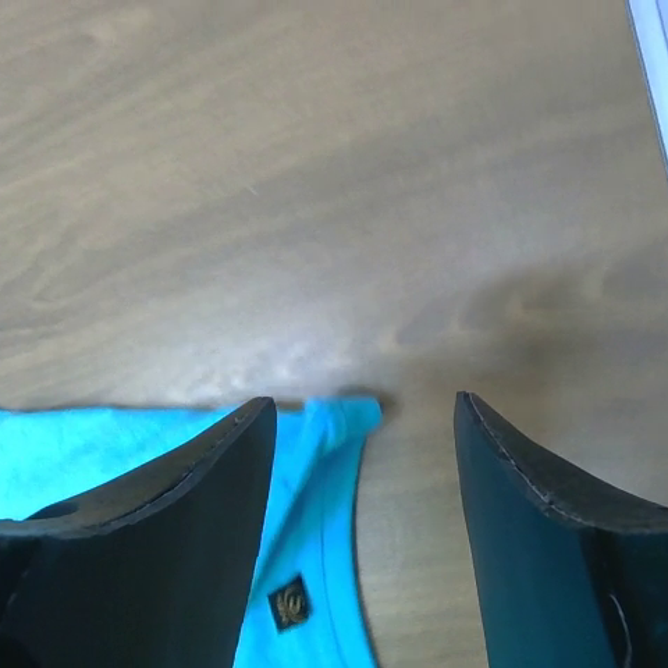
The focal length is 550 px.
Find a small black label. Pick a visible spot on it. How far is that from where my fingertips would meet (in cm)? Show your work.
Where the fingertips would meet: pixel (363, 409), depth ≈ 14.9 cm
Small black label: pixel (288, 601), depth ≈ 22.2 cm
Forward = object depth − fingertip depth = 22.2 − 14.9 = 7.3 cm
Right of the fingertips ≈ -3.3 cm
Down from the fingertips ≈ 8.8 cm
Straight-line distance = √(forward² + right² + down²) = √(7.3² + (-3.3)² + 8.8²) = 11.9 cm
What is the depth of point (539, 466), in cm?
9.3
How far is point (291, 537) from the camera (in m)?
0.220
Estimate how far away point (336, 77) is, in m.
0.212
